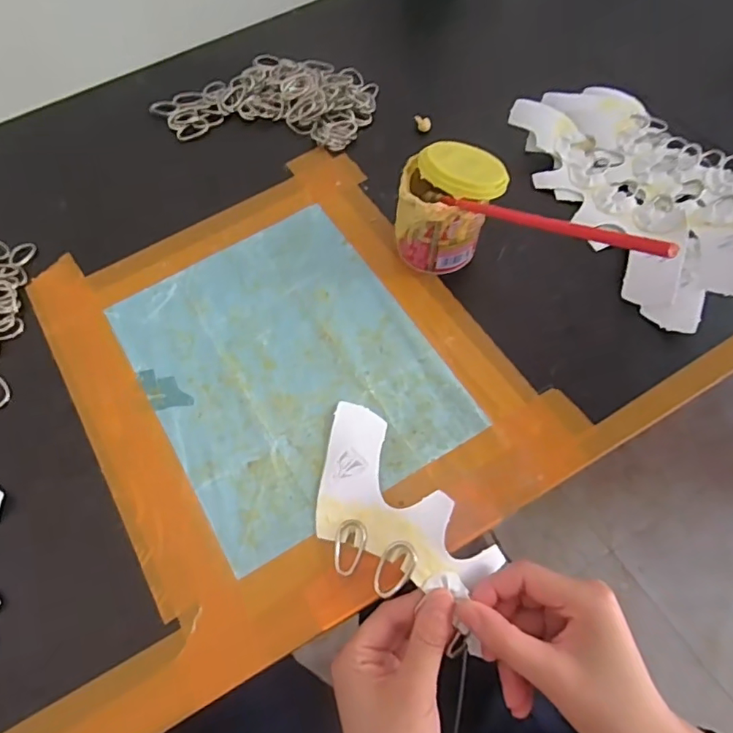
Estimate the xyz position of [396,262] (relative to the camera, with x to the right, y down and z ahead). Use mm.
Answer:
(24, -87, 446)

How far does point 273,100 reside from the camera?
53.1 cm

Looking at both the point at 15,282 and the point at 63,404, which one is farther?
the point at 15,282

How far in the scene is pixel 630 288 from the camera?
1.410ft

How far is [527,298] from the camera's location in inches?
17.26

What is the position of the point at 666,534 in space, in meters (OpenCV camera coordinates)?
(0.560, 0.317, 1.043)

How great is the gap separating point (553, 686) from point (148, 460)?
0.28m

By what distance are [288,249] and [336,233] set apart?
0.147 ft

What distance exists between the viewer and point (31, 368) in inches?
15.69

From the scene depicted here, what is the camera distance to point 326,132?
1.674 feet

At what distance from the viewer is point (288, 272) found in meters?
0.44

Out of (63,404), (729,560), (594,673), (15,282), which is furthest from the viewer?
(729,560)

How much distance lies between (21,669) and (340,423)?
0.826 ft

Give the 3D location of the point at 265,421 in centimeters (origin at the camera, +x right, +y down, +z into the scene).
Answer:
(-7.4, 4.0, 37.8)

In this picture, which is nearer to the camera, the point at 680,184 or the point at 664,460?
the point at 680,184

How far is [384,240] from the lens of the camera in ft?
1.50

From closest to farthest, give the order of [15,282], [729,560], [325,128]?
[15,282]
[325,128]
[729,560]

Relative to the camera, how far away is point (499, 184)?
1.272 feet

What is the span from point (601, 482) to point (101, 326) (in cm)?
98.5

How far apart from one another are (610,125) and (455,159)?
0.639 ft

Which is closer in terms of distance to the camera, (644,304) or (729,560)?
(644,304)

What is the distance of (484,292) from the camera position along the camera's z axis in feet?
1.47

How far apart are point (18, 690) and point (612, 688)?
13.32 inches
